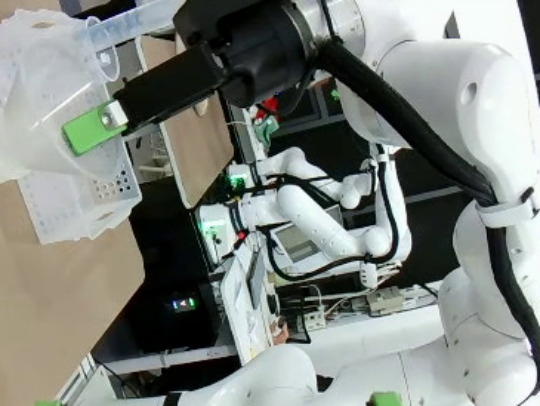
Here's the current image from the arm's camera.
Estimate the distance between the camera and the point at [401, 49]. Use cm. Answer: ~40.8 cm
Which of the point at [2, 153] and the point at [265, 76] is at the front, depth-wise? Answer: the point at [2, 153]
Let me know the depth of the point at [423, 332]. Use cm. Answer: ~419.1 cm
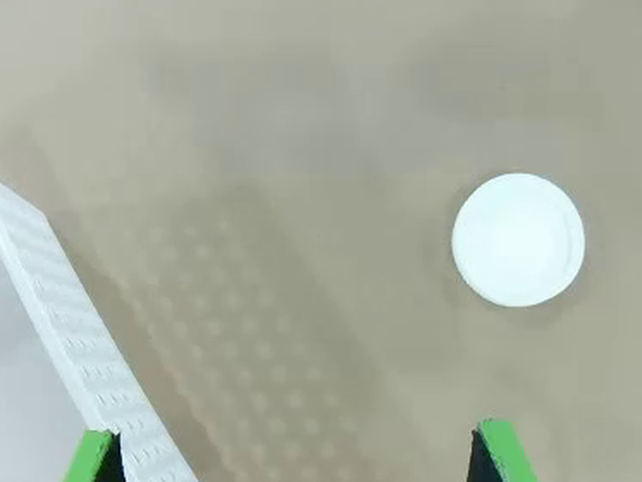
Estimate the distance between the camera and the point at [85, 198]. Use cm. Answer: ~26.7 cm
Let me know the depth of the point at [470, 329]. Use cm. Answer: ~24.6 cm
